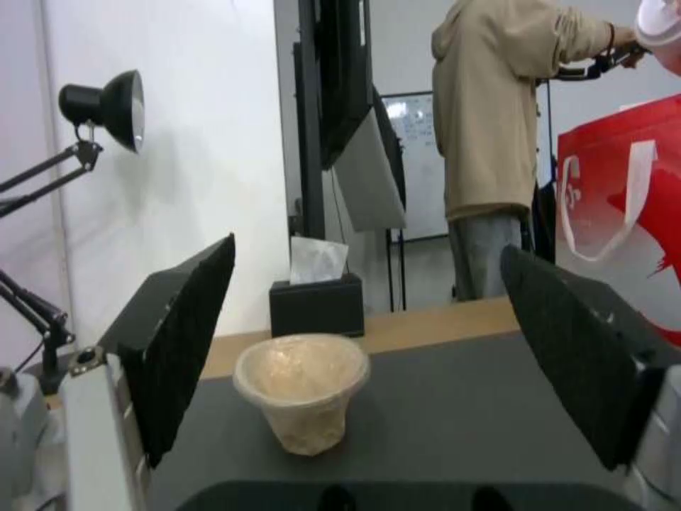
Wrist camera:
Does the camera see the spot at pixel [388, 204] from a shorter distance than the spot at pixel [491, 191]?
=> no
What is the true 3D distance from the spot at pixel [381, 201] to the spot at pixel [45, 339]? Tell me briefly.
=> Estimated: 1.60 meters.
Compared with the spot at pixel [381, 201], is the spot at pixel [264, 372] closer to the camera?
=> yes
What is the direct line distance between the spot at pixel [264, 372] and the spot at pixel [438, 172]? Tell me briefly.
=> Best guess: 2.76 meters.
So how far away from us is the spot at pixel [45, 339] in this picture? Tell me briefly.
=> Approximately 0.64 meters.
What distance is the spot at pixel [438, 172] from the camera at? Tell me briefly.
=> That's 2.96 meters.
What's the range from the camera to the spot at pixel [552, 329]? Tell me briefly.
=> The camera is 0.10 meters from the spot at pixel [552, 329].
